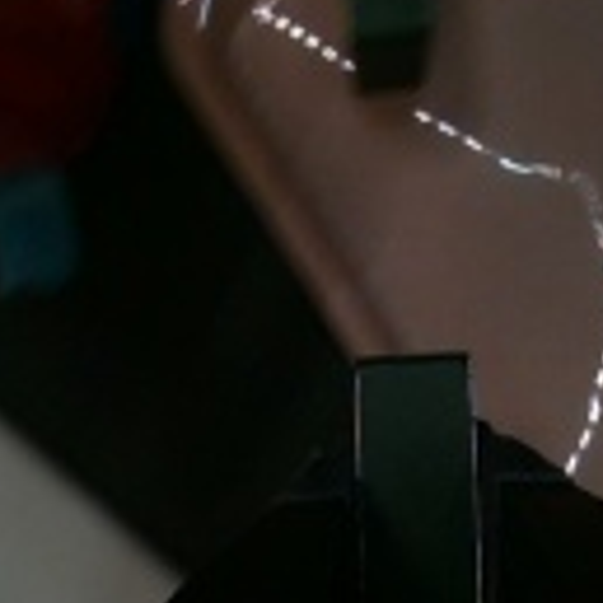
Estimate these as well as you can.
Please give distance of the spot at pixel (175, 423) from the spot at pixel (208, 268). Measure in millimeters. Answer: About 34 millimeters
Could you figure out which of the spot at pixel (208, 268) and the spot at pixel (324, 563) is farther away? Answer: The spot at pixel (208, 268)
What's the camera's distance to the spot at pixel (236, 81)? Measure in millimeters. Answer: About 209 millimeters
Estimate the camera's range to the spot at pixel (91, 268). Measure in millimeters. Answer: About 214 millimeters
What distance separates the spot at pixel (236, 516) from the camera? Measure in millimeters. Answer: About 207 millimeters
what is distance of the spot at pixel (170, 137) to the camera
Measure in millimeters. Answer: About 214 millimeters
